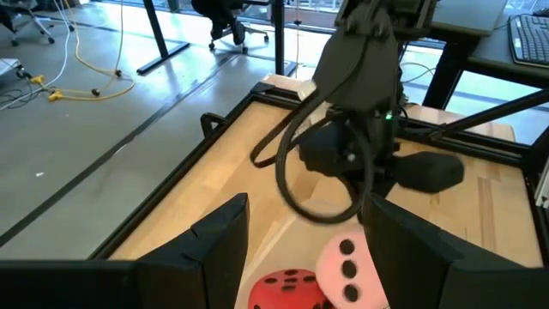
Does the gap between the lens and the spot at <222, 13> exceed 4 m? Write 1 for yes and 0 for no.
0
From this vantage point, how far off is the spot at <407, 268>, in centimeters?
It's roughly 7.4 cm from the lens.
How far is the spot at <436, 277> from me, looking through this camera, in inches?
Approximately 2.5 in.
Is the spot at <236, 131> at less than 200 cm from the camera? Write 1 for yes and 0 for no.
1
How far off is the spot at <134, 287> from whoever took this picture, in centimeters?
The depth is 3.8 cm.
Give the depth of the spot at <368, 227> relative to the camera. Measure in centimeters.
Estimated at 9.7 cm.
